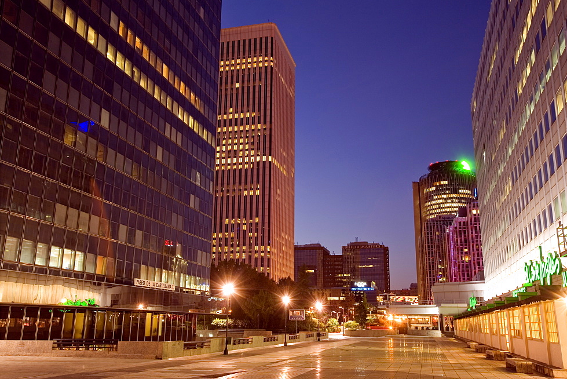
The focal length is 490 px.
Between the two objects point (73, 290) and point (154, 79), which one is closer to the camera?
point (73, 290)

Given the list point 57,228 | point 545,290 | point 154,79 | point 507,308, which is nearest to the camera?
point 545,290

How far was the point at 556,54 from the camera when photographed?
38413 millimetres

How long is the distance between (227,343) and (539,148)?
33.8 m

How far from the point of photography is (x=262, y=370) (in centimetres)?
2710

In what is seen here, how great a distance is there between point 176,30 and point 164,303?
36.7 metres

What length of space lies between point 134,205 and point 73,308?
1386cm

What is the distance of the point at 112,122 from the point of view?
51918 millimetres

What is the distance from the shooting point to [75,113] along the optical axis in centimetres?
4602

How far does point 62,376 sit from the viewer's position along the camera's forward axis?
22557 mm

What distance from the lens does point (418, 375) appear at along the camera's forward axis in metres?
25.1

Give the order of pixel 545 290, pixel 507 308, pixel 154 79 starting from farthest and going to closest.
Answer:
1. pixel 154 79
2. pixel 507 308
3. pixel 545 290

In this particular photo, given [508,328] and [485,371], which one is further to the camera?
[508,328]

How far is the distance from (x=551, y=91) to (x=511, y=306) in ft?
63.9

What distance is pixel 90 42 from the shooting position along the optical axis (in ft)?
162

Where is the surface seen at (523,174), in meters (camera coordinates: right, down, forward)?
(26.33, -1.69, 53.80)

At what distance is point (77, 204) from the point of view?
4555 cm

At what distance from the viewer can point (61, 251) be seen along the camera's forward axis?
43.0 metres

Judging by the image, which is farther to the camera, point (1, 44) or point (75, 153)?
point (75, 153)

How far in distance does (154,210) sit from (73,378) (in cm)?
3778

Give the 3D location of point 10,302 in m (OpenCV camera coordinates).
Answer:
(-20.89, 8.61, 37.59)

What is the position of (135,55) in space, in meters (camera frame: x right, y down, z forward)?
(-17.43, -15.76, 57.76)

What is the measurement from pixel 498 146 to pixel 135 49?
50.2 metres
